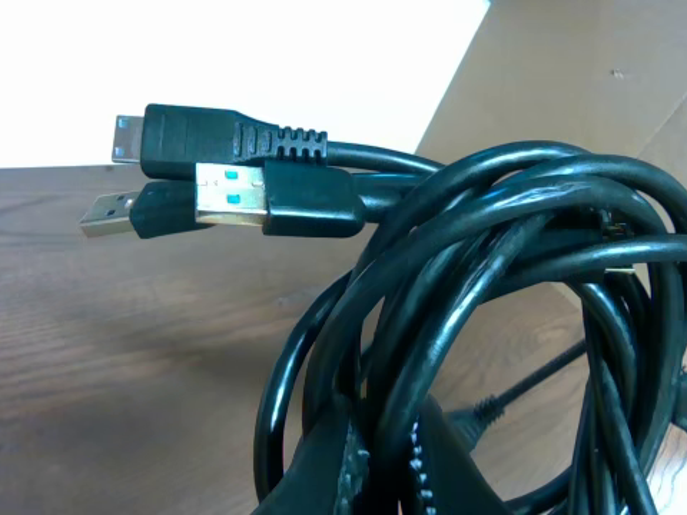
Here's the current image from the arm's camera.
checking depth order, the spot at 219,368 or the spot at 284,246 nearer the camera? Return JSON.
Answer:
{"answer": "spot at 219,368"}
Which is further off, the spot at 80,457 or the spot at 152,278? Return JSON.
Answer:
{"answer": "spot at 152,278"}
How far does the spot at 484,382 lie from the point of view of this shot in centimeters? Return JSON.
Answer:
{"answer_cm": 61.7}
